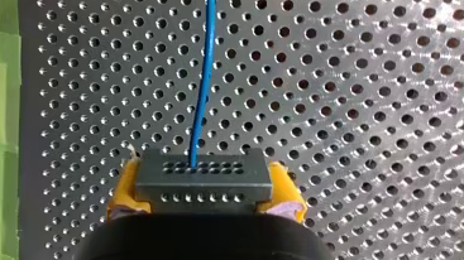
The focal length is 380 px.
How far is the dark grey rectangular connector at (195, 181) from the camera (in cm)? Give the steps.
Actual size ~ 4.3 cm
Endpoints: (135, 181), (269, 181)
Size in the image = 269 - 135 = 134 px
Distance from the camera = focal length * actual size / size in the image = 380 * 4.3 / 134 = 12.2 cm
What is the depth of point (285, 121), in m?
0.32
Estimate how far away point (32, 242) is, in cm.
39.9
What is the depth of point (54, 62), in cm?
34.8
